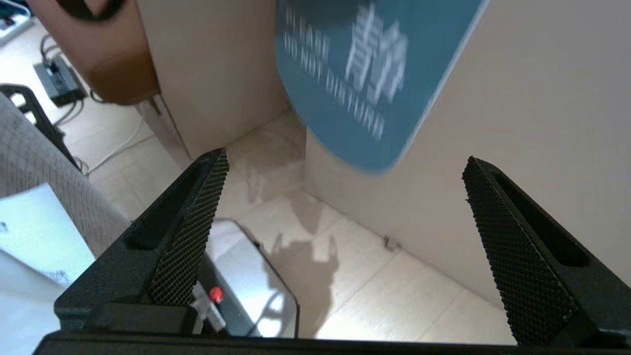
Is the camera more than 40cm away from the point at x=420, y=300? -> yes
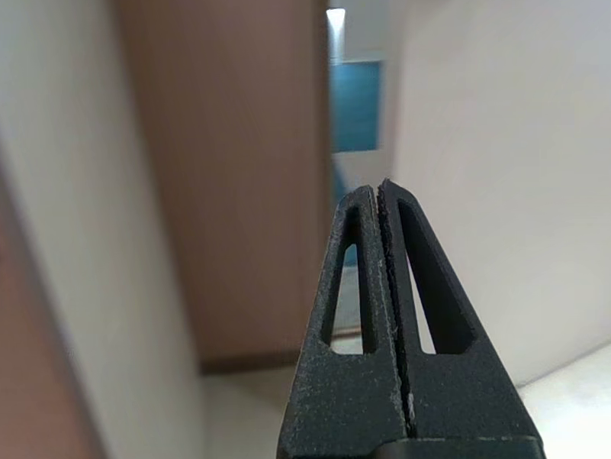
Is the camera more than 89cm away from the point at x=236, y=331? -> yes
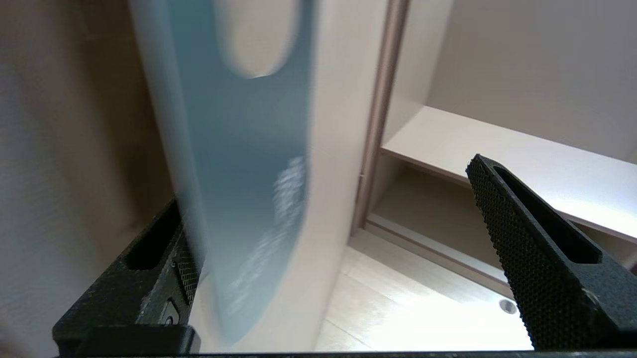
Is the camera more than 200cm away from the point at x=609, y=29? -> no
